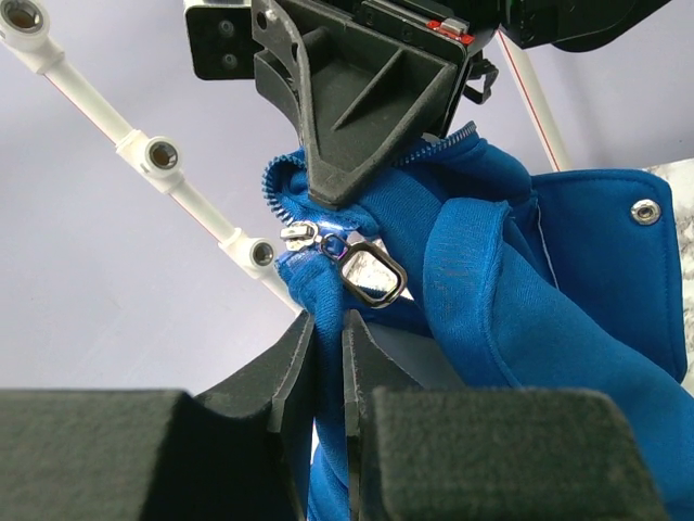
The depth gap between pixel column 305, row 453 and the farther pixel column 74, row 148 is 50 centimeters.
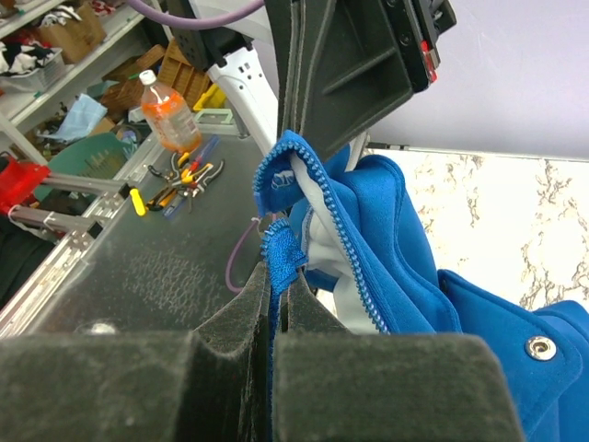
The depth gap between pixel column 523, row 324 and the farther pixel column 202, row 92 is 214 centimeters.
